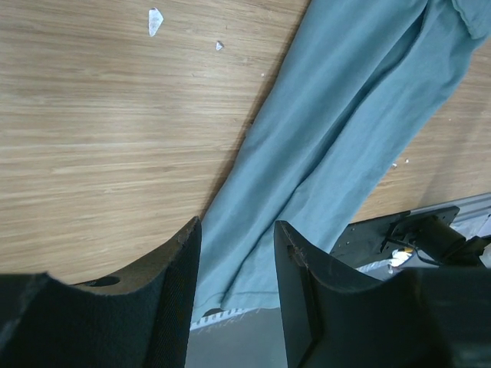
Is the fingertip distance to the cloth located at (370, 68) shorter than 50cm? yes
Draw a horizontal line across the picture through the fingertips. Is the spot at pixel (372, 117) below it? no
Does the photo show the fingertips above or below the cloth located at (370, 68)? below
